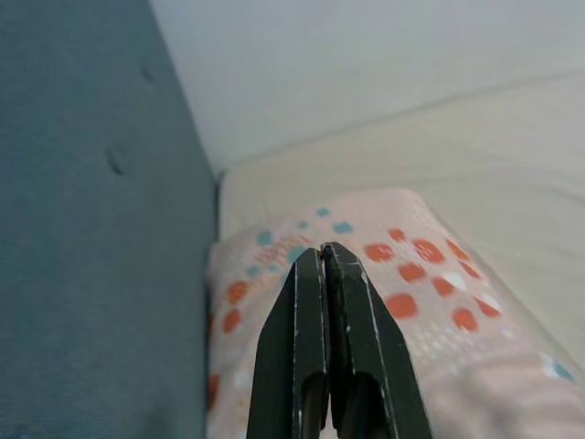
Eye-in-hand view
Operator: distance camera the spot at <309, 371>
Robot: 6.5 cm.
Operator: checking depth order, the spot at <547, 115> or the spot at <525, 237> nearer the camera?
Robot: The spot at <525, 237>, it seems.
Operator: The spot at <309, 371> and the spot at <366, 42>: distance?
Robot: 83.2 cm or so.
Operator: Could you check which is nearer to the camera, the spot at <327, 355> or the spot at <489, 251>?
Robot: Looks like the spot at <327, 355>.
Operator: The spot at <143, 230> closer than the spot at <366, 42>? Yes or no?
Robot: yes
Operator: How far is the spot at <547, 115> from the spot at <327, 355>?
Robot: About 93.2 cm, straight-line.
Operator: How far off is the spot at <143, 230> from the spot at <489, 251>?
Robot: I get 46.1 cm.
